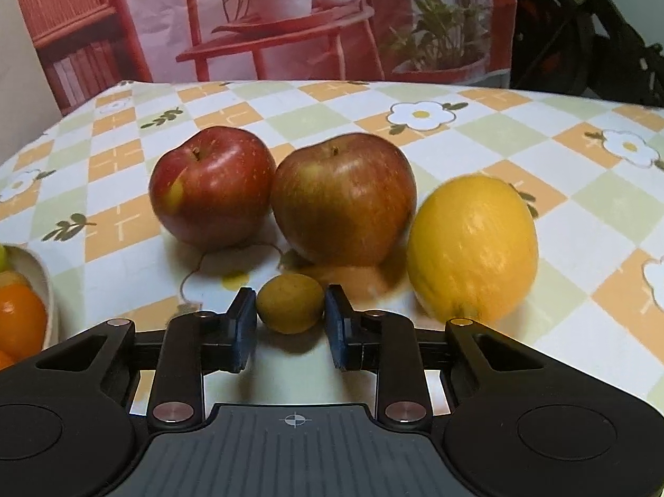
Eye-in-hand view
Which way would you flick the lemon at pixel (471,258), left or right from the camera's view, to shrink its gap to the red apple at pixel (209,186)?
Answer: left
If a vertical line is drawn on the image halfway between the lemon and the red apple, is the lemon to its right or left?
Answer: right
